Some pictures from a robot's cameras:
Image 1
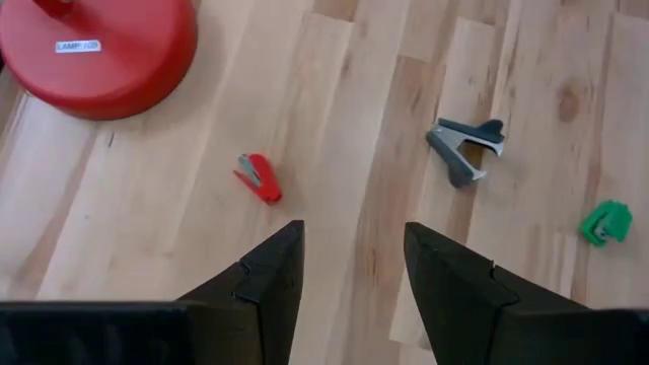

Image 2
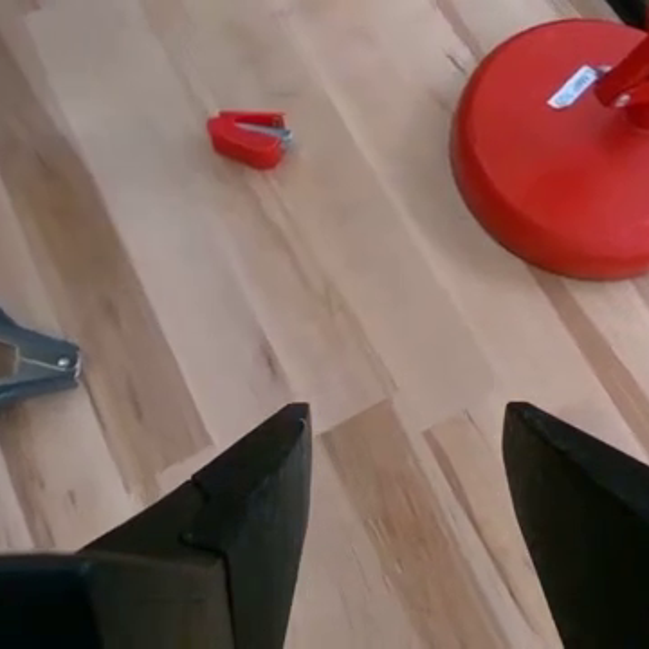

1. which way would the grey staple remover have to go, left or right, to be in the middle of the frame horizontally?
right
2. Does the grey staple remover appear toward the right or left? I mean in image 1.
right
